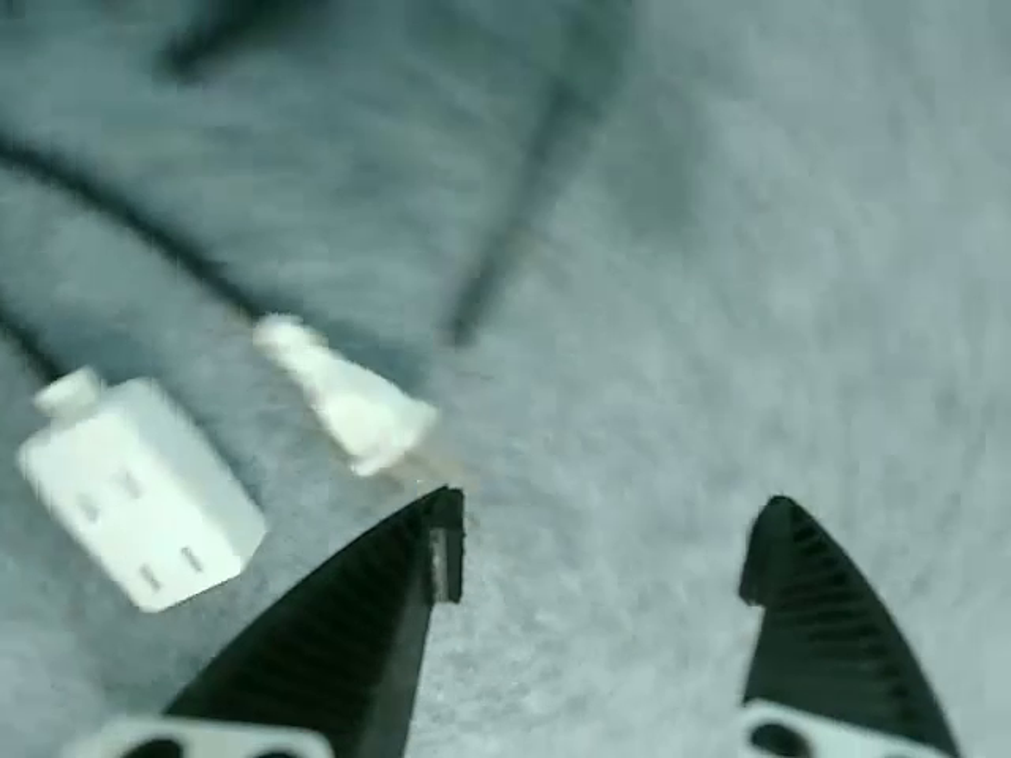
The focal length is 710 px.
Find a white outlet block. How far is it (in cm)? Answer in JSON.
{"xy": [139, 495], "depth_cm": 16.2}
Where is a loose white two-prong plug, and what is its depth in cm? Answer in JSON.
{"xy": [351, 408], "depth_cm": 16.0}
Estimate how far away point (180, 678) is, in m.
0.196
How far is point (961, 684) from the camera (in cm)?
20.7
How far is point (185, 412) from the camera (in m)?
0.167
